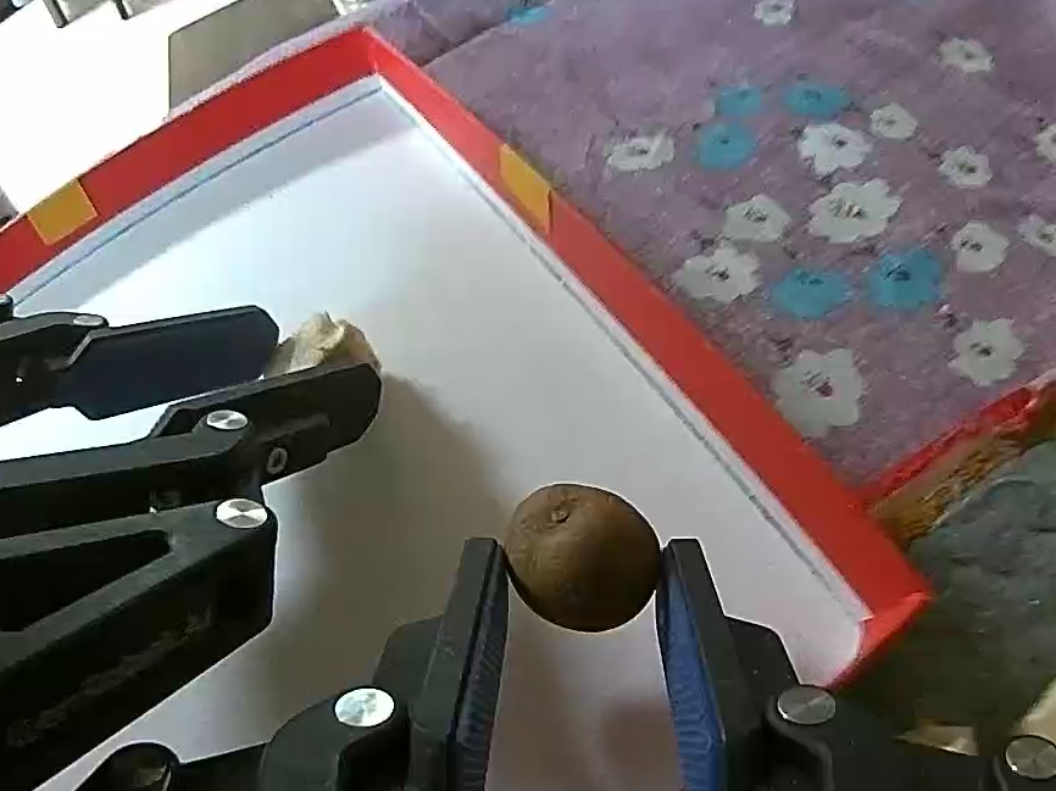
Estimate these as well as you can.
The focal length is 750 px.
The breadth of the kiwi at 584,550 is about 2.3 centimetres.
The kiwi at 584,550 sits 11.0 centimetres from the camera.
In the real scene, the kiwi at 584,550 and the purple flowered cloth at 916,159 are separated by 17.0 centimetres, point to point.
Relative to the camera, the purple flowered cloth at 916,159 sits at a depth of 20.7 centimetres.
